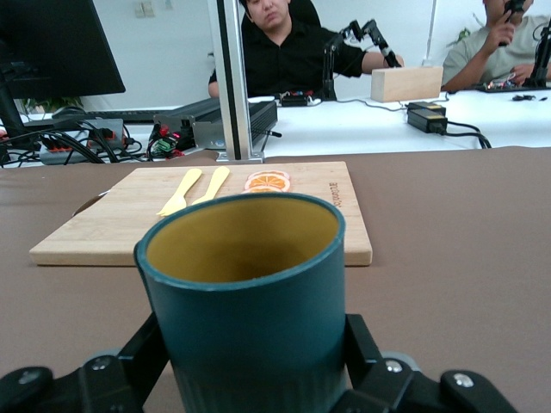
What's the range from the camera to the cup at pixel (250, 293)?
9.7 cm
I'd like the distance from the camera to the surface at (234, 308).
9.8 cm
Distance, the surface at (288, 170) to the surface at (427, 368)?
32.6 cm
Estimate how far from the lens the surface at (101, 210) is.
39.7 cm
